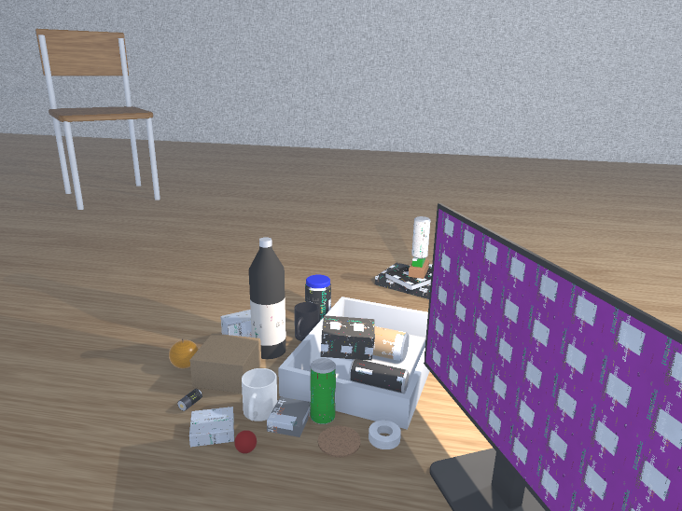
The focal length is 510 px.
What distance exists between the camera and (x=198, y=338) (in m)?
1.400

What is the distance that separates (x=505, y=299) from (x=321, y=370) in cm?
40.8

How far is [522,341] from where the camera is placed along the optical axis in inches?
30.43

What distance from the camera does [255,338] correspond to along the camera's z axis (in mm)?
1258

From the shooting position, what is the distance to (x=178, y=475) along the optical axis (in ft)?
3.085

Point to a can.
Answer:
(379, 375)

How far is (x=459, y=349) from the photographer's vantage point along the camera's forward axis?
963mm

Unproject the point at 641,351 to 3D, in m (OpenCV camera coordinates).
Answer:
(0.336, 0.107, 0.568)

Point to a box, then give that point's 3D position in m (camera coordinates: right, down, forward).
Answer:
(289,417), at (-0.106, 0.335, 1.054)

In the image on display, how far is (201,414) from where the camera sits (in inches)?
41.63

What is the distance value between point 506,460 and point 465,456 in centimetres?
14.8

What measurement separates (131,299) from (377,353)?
82.9 centimetres

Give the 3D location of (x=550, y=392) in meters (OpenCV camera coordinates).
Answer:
(0.298, 0.194, 0.722)

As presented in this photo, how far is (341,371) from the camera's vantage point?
1256 millimetres

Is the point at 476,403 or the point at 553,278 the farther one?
the point at 476,403

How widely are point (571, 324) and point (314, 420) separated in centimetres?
59.9

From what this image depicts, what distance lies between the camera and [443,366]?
1032mm

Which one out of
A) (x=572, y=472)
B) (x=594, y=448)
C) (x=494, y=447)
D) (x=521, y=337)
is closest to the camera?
(x=594, y=448)

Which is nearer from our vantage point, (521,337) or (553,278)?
(553,278)
